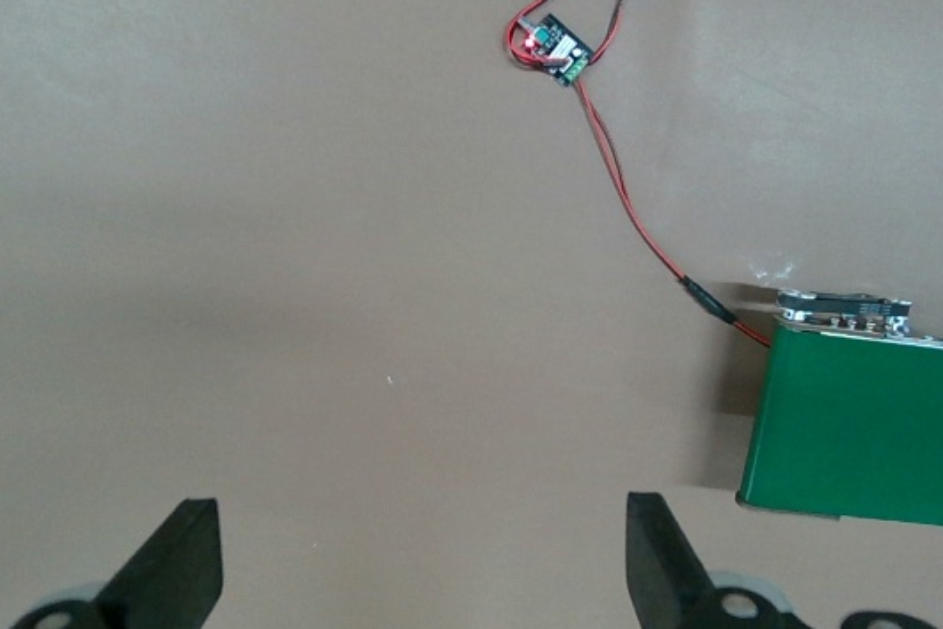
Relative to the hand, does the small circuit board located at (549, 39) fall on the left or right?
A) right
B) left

A

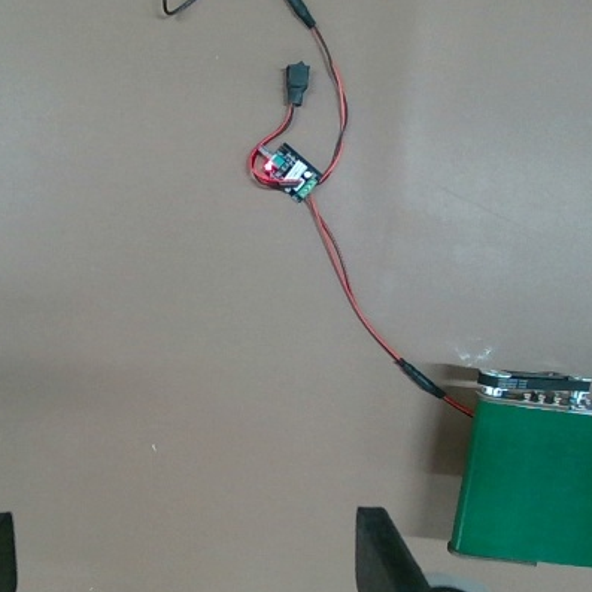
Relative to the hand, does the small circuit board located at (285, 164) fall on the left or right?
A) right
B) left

A

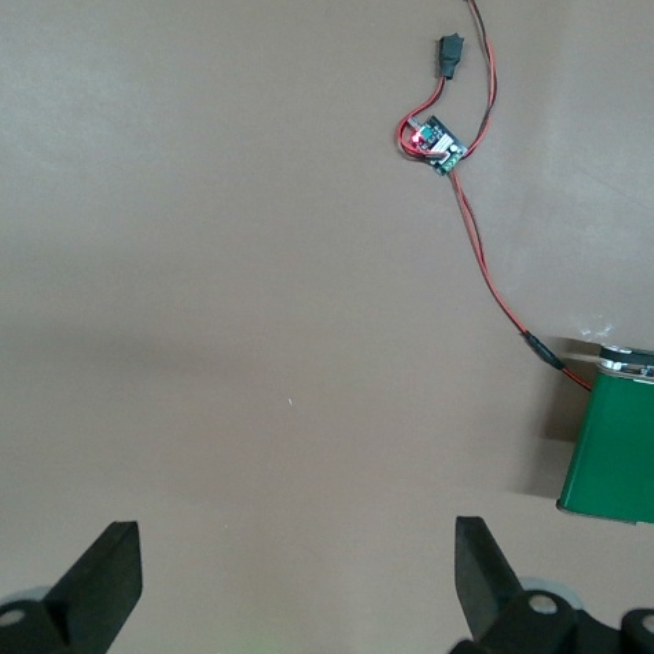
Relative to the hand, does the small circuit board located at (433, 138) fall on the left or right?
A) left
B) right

B

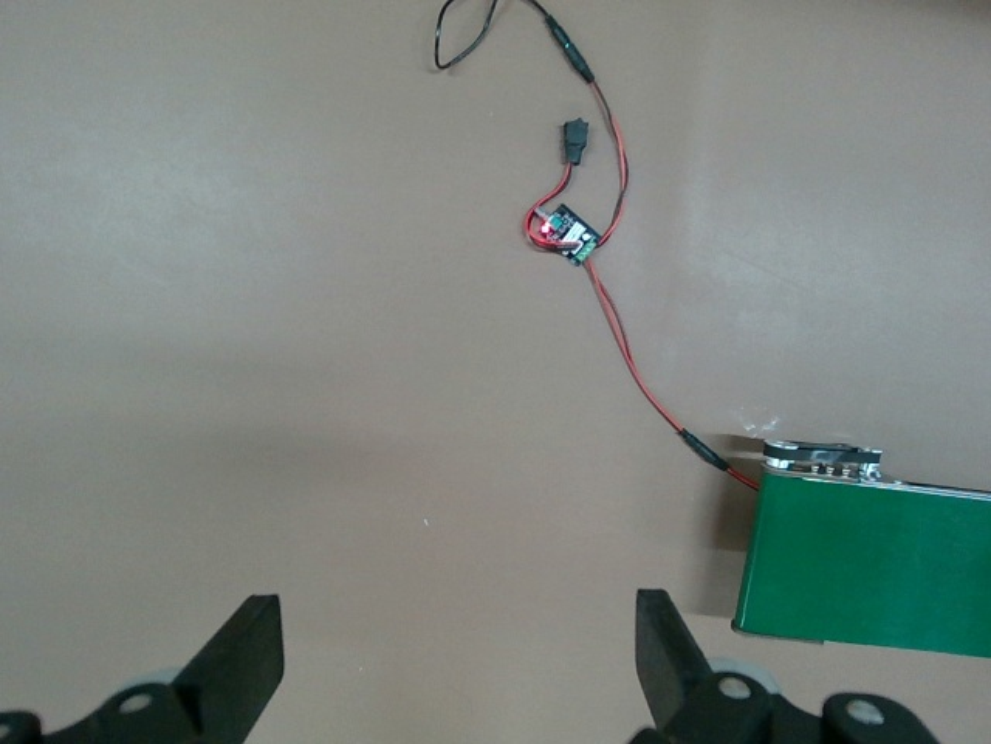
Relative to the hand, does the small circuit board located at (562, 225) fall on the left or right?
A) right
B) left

A

